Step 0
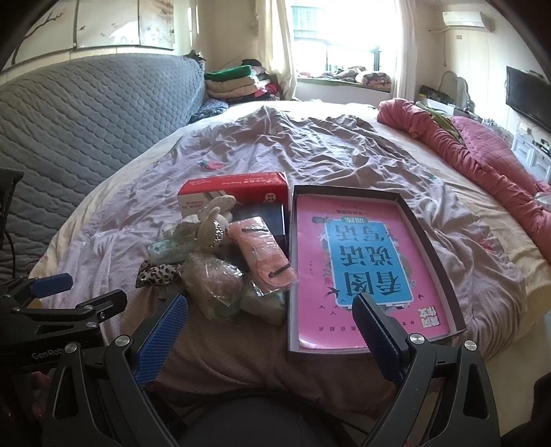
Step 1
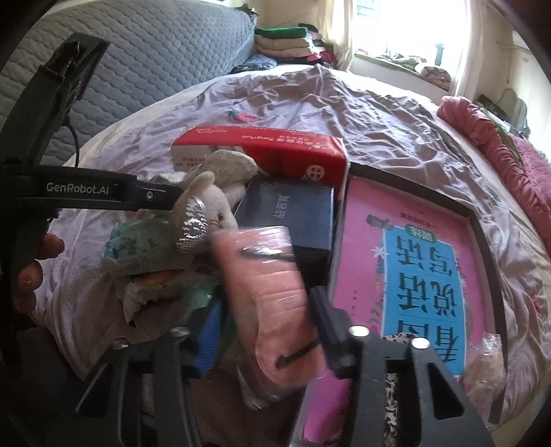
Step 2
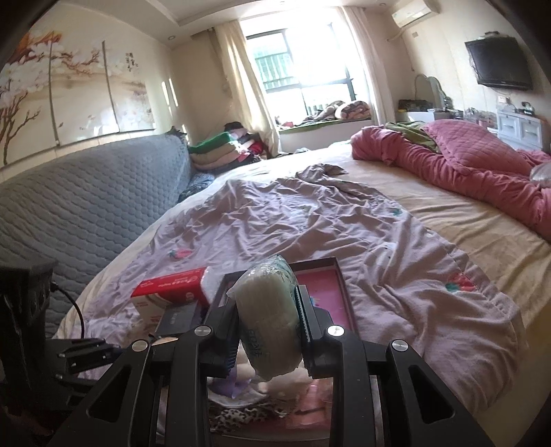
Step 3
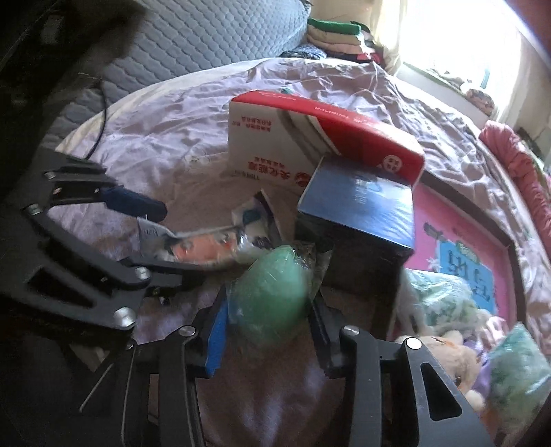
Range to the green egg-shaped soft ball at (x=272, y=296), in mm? 99 millimetres
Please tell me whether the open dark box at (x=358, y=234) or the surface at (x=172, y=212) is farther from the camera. the surface at (x=172, y=212)
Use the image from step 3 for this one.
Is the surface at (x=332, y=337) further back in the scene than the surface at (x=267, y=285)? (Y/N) N
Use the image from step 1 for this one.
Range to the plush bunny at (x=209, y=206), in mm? 119 millimetres
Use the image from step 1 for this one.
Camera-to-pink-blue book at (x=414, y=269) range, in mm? 184 millimetres
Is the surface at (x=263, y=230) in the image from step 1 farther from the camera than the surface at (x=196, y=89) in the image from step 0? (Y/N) N
